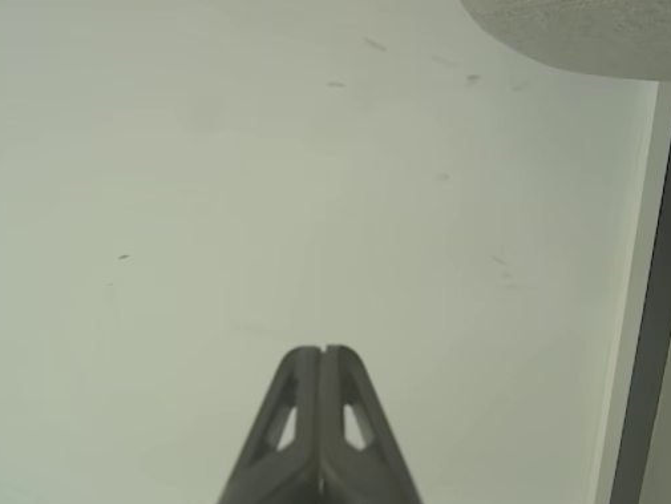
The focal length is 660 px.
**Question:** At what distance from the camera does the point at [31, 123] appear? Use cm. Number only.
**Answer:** 59.8

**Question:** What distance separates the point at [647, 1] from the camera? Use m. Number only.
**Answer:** 0.257

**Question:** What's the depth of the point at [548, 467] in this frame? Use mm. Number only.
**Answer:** 776

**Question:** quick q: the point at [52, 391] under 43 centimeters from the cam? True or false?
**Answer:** false

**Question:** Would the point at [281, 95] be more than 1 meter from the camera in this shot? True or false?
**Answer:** false

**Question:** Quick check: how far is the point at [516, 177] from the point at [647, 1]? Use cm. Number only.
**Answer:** 41.0

